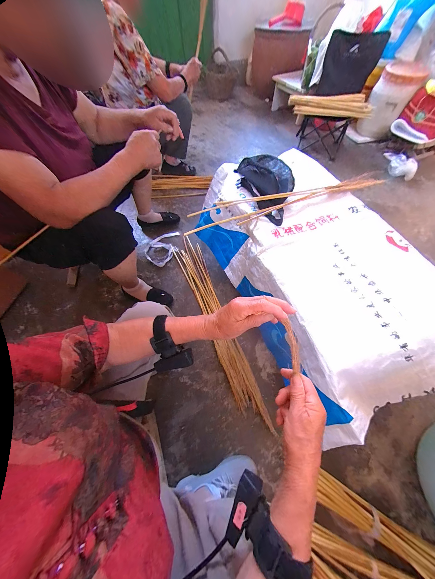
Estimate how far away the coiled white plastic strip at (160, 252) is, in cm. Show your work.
Edge pixels: (178, 232), (149, 261)
True size ≈ 23.6 cm
Apparent size = √((178 - 149)² + (261 - 232)²) = 41 px
Focal length ≈ 180 px
Depth = focal length × true size / apparent size = 180 × 23.6 / 41 = 103.6 cm
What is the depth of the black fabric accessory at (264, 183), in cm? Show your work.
Edge pixels: (234, 170), (282, 222)
True size ≈ 29.0 cm
Apparent size = √((282 - 234)² + (222 - 170)²) = 71 px
Depth = focal length × true size / apparent size = 180 × 29.0 / 71 = 73.5 cm
